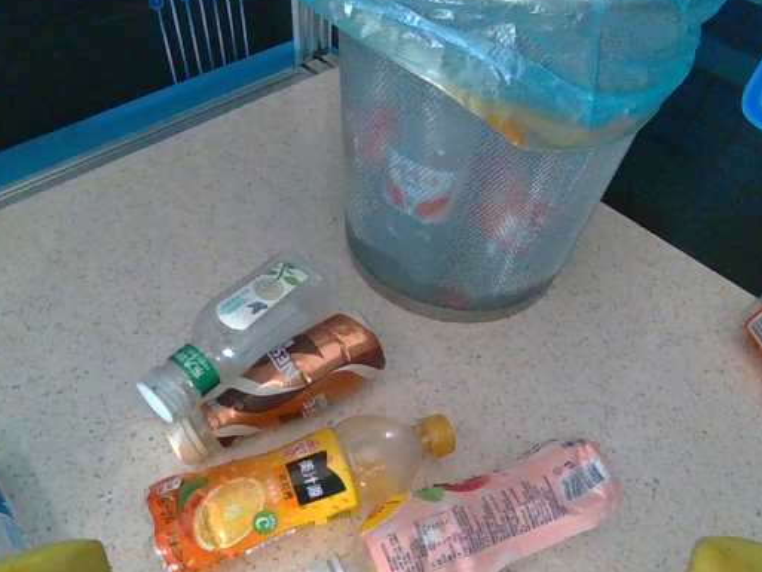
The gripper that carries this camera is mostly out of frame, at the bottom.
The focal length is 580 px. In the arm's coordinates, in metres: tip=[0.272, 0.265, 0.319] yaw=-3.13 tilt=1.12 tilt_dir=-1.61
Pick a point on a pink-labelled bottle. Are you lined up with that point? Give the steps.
Pink-labelled bottle: at (437, 540)
Going straight down, the gripper lands: below the image
Gap right in the image ≈ 0.048 m
Gap up in the image ≈ 0.092 m
Image right, in the arm's axes = (cos(yaw), sin(yaw)) = (cos(-3.13), sin(-3.13)) = (-1.000, -0.012)
Image up, in the arm's axes = (-sin(yaw), cos(yaw)) = (0.012, -1.000)
Move = gap right · image right + gap up · image up = 0.048 · (-1.000, -0.012) + 0.092 · (0.012, -1.000) = (-0.047, -0.093) m
Target = tip + move = (0.272, 0.265) + (-0.047, -0.093) = (0.225, 0.172) m
Distance to move = √((-0.047)² + (-0.093)²) = 0.104 m
Lined up (within 0.02 m)? 0.104 ≥ 0.02, so no
